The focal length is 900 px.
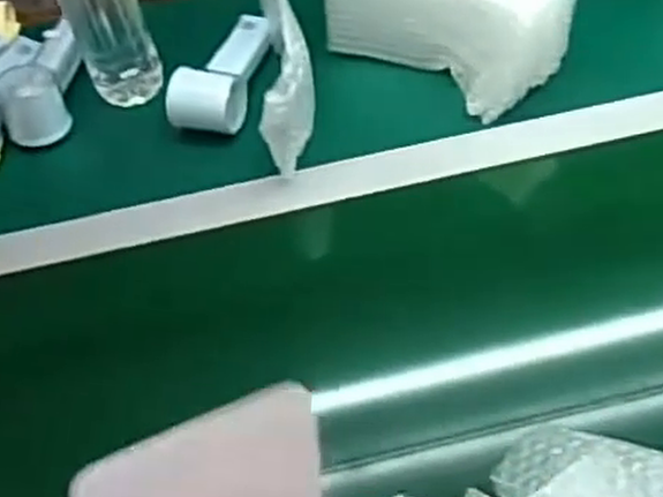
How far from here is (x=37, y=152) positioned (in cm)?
86.8

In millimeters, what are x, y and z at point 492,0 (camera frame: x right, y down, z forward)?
(133, -205, 731)

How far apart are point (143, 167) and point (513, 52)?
0.389m

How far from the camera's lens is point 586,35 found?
0.995 metres

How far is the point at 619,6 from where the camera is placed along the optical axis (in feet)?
3.205

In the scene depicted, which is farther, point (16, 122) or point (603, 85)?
point (603, 85)

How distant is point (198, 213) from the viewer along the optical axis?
820 millimetres

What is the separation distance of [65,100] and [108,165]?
7.7 cm

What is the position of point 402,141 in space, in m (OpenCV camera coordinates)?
(0.069, -0.103, 0.856)

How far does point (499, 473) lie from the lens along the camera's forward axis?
0.550 meters

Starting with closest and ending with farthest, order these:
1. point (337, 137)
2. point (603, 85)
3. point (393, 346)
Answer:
point (337, 137) → point (603, 85) → point (393, 346)

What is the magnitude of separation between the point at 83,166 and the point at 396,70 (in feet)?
1.050

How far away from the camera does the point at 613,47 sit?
994 millimetres

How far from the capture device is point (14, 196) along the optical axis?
0.864 meters

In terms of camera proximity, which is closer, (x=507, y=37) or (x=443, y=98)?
(x=507, y=37)

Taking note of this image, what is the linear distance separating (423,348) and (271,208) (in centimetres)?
42.0

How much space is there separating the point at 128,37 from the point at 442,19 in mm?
284

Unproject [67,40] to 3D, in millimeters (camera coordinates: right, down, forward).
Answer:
(-255, -202, 880)

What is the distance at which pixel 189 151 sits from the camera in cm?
92.8

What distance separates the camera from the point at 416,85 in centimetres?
85.6

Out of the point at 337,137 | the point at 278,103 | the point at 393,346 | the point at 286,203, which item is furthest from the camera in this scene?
the point at 393,346

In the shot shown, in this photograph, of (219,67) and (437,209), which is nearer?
(219,67)

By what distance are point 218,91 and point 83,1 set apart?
0.139 m
